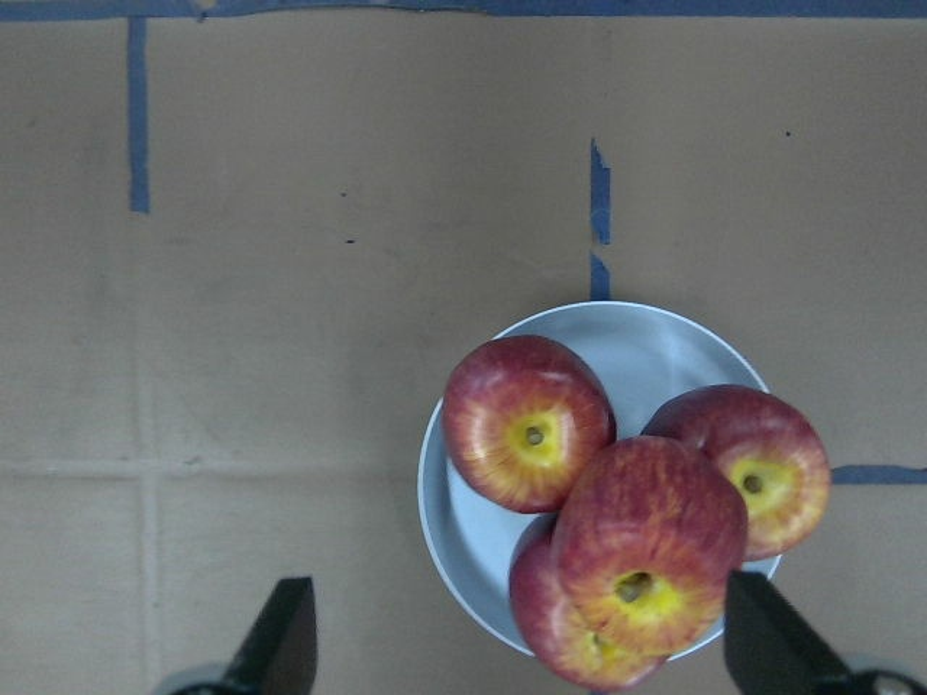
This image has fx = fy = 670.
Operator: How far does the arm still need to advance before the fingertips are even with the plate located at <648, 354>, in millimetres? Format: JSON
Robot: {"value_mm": 181}
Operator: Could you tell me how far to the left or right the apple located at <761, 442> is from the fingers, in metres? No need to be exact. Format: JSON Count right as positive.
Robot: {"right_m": 0.11}
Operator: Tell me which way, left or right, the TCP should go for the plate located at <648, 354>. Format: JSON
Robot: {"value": "right"}
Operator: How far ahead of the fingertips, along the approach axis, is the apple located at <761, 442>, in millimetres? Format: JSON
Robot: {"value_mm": 113}
